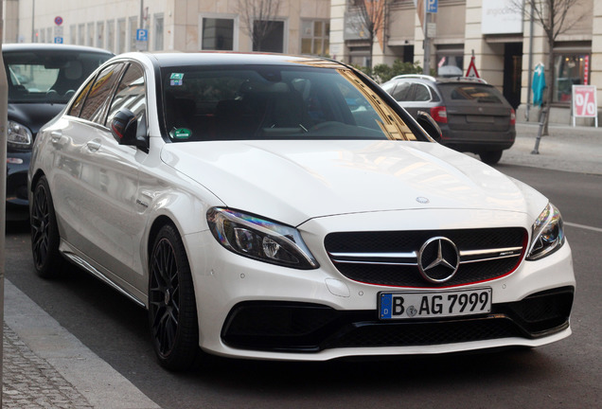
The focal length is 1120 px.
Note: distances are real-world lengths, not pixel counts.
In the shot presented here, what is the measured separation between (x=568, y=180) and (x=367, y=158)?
1242 cm

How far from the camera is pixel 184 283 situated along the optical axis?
4848 millimetres

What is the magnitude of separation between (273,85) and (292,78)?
16 cm

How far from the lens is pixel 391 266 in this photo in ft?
15.2

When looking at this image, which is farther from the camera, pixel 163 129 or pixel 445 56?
pixel 445 56

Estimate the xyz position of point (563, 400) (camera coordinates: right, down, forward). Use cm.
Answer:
(112, 83, 476)

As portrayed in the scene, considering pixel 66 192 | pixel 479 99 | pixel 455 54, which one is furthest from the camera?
pixel 455 54

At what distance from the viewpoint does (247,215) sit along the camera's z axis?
4699mm

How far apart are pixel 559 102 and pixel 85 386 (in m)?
32.5

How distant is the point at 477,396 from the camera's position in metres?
4.79

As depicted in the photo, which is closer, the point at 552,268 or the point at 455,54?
the point at 552,268

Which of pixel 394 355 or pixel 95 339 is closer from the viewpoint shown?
pixel 394 355

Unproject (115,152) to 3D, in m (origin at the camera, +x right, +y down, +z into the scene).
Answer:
(-1.02, -0.28, 6.13)

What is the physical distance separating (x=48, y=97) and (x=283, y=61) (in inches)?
186

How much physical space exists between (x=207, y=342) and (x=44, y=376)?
0.70 meters

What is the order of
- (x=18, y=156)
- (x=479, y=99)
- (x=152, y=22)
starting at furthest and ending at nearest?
(x=152, y=22) → (x=479, y=99) → (x=18, y=156)

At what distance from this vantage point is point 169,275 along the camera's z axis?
5074 millimetres

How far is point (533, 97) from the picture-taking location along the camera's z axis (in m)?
35.0

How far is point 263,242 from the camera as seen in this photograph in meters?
4.63

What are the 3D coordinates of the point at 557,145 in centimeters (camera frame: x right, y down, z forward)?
(582, -135, 2547)

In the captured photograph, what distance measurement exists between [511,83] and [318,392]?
124ft

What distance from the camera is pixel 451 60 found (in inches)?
1666

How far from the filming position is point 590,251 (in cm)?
936
